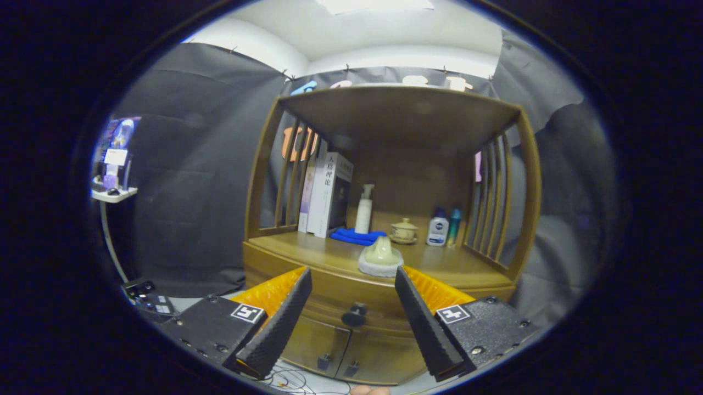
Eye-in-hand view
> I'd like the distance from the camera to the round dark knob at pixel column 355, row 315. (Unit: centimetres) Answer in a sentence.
That's 19.5 cm.
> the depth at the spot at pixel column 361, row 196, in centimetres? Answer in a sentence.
It's about 59.4 cm away.
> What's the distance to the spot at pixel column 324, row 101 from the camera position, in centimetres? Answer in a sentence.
It's about 35.2 cm away.
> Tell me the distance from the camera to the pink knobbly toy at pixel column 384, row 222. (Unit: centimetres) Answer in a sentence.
The camera can't see the pink knobbly toy from here.
